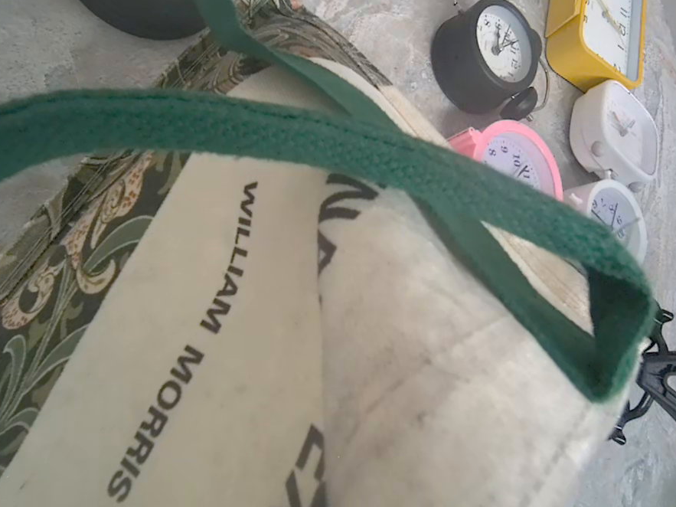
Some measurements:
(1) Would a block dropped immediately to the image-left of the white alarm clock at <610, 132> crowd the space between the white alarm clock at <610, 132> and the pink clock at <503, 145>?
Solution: yes
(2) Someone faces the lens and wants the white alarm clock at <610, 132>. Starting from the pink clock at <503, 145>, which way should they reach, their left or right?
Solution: left
